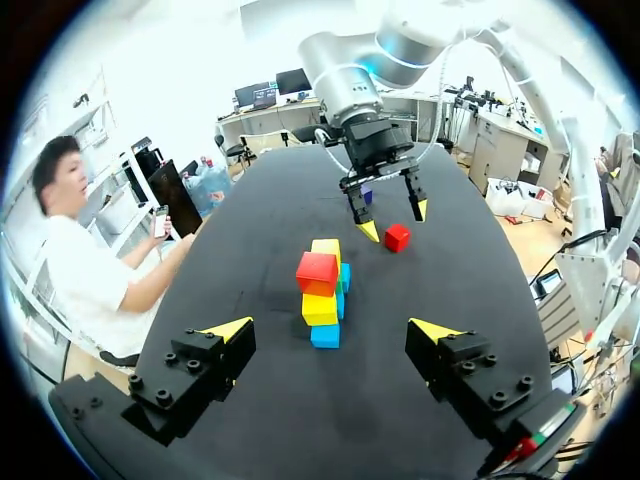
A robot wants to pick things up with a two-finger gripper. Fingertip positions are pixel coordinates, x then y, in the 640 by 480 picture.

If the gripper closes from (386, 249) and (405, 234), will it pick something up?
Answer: Yes

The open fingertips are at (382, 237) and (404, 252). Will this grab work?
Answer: Yes

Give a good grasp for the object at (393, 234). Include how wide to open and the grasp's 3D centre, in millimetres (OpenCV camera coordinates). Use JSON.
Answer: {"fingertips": [[380, 229], [414, 253]], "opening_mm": 77, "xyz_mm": [114, -6, 343]}

